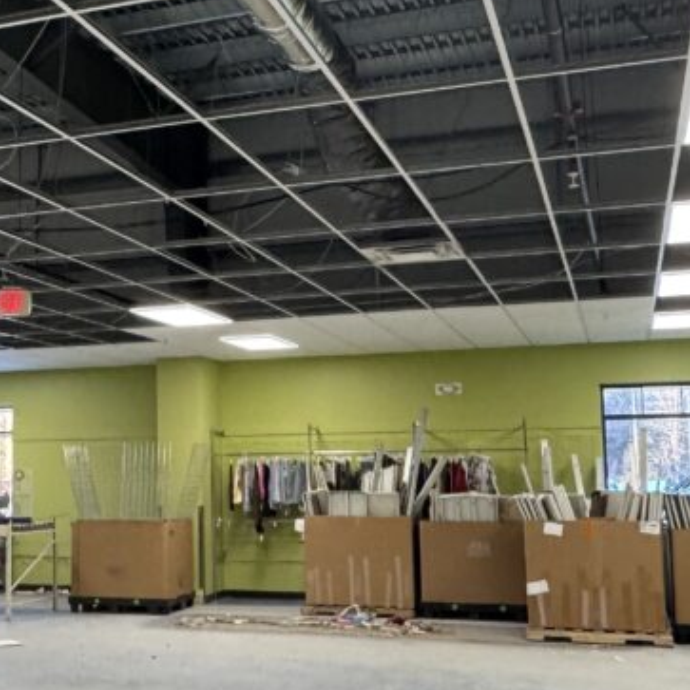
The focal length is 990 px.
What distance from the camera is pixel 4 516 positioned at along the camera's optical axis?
11459mm

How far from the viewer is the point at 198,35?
174 inches

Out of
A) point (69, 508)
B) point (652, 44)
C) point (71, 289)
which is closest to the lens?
point (652, 44)

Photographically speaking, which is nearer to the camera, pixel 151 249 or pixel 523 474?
pixel 151 249

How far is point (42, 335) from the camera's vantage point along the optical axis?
1034 centimetres

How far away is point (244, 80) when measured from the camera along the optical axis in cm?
479

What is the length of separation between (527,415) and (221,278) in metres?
5.33

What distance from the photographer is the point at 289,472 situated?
1168 centimetres

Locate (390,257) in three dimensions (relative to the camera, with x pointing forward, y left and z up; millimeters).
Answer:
(6864, -304, 600)

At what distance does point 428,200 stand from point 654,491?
5.71 m

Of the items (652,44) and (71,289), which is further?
(71,289)

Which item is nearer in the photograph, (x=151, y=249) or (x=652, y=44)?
(x=652, y=44)

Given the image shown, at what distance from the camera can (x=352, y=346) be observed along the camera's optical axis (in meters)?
11.5

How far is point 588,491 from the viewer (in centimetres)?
1127

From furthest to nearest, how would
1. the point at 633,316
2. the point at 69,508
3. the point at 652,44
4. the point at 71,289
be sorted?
the point at 69,508, the point at 633,316, the point at 71,289, the point at 652,44

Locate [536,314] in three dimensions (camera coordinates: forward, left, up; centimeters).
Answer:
(954, -179, 29)

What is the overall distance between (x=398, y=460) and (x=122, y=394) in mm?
3925

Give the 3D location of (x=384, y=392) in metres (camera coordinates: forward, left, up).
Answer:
(12.03, -0.47, -0.57)

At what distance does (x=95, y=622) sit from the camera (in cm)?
1016

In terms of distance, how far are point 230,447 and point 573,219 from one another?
6681 mm

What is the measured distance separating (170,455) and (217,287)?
168 inches

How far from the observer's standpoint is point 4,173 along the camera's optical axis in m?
5.10

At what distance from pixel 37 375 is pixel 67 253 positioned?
7033mm
